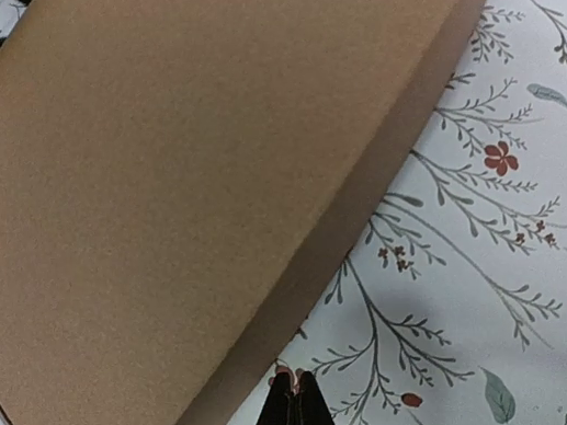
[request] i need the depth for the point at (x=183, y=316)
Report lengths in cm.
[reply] 9.4 cm
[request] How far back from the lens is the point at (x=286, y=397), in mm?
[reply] 80 mm
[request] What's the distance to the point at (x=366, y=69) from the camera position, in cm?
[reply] 9.1 cm
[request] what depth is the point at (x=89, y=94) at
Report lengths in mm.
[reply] 116 mm
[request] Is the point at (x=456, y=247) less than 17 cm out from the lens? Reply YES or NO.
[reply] YES
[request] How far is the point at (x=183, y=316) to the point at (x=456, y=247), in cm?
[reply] 9.9 cm
